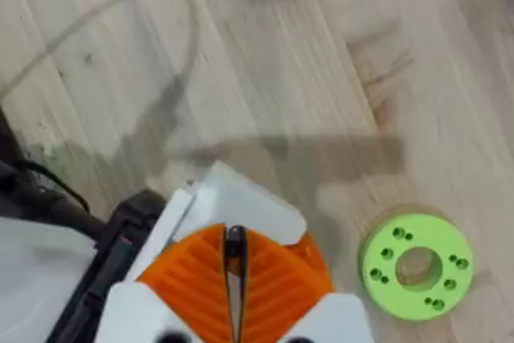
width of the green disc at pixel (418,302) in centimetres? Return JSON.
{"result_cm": 9.2}

